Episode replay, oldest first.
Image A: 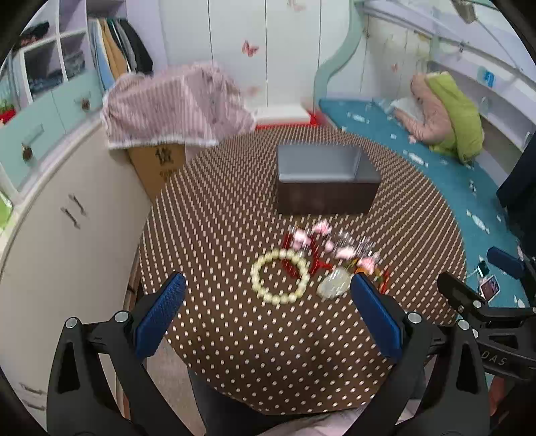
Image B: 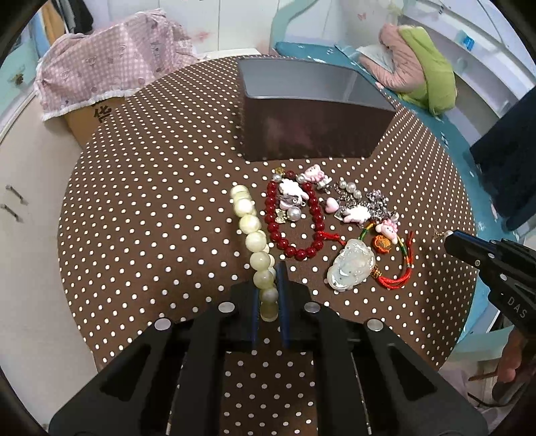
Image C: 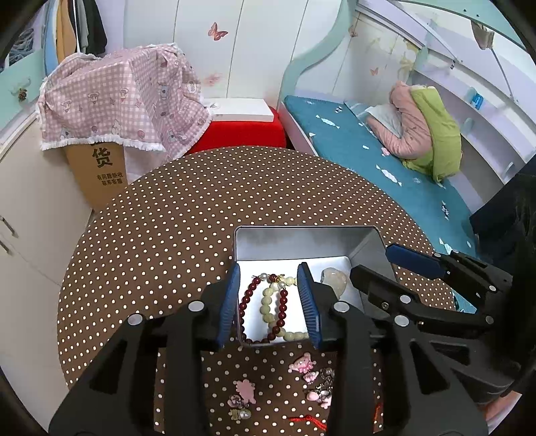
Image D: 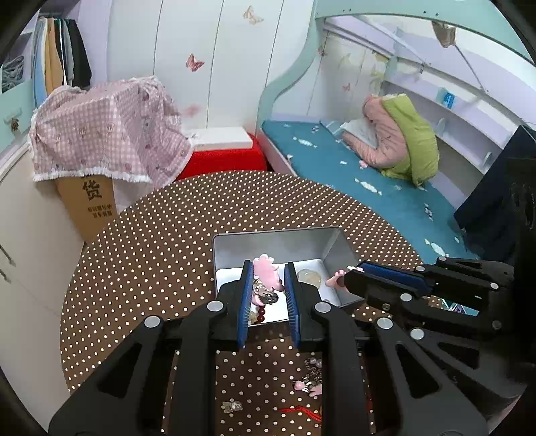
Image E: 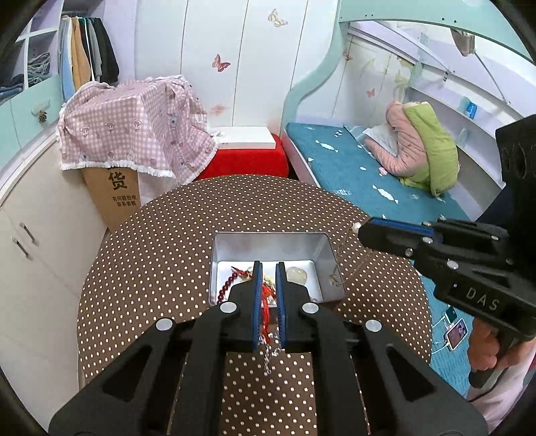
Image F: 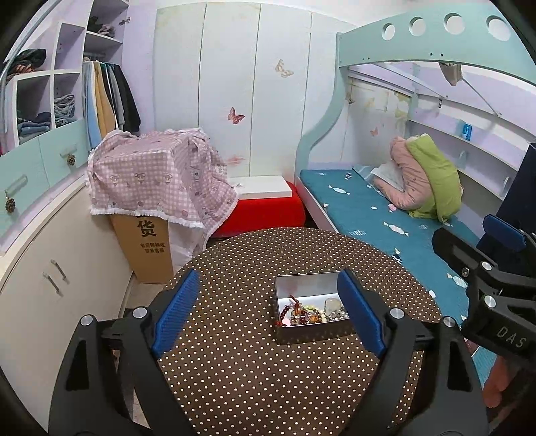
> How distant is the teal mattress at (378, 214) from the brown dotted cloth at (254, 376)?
About 119.8 centimeters.
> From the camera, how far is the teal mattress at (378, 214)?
About 116.3 centimeters.
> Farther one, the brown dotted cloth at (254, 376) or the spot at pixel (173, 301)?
The brown dotted cloth at (254, 376).
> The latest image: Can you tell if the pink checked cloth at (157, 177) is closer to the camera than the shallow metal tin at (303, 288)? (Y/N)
N.
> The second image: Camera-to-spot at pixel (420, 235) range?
About 16.6 centimeters.
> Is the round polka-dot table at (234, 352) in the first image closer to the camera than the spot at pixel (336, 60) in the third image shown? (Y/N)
Y.
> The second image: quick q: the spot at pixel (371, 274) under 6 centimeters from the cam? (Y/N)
N.
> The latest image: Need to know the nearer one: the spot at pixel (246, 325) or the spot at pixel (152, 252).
The spot at pixel (246, 325).
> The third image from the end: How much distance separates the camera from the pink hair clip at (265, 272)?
About 12.8 centimeters.
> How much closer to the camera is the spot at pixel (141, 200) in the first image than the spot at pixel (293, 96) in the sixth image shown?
25.1 centimeters.
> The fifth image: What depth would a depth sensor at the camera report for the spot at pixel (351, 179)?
About 103.2 centimeters.
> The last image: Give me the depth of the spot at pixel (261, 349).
About 27.1 centimeters.
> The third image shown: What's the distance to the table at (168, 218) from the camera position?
About 23.6 centimeters.
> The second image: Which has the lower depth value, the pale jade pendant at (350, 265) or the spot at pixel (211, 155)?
The pale jade pendant at (350, 265).
